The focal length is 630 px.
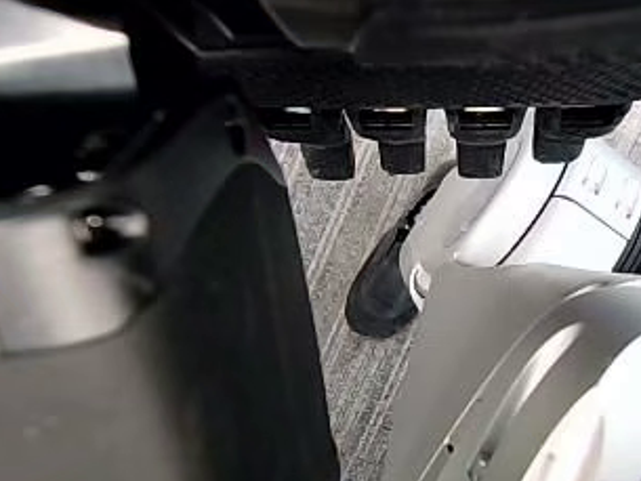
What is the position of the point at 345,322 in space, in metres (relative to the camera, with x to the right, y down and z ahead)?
(0.023, 0.079, 0.612)

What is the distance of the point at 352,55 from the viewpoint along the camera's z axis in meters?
0.064

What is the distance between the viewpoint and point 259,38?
0.208ft

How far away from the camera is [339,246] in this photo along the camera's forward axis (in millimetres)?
608

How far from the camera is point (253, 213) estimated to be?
0.200ft

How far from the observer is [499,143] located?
127 mm

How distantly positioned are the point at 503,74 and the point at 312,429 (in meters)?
0.050

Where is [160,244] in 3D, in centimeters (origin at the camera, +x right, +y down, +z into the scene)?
(-1.1, 0.0, 4.9)

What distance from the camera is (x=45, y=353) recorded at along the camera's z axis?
47 mm

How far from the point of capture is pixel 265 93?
0.266 feet

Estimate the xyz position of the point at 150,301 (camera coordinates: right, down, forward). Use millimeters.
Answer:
(-12, 5, 49)

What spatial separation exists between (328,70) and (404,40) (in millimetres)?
21

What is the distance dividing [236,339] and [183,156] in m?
0.016

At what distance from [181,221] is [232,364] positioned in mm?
13

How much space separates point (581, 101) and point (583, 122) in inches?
0.80

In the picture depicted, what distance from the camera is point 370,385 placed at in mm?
610

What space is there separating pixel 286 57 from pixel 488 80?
0.092ft

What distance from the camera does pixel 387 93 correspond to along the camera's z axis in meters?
0.086
